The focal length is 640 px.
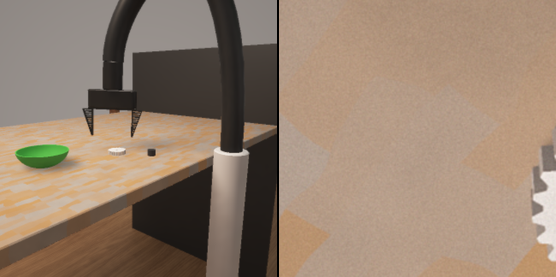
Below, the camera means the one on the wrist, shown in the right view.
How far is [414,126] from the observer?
0.482ft

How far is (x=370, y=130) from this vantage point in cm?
14.9

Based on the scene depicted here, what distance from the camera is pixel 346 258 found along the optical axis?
16.9 centimetres

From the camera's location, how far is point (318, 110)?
148 millimetres

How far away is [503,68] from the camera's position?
0.449 ft

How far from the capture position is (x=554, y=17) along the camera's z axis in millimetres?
129

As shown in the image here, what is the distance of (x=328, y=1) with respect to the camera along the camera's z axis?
135 mm
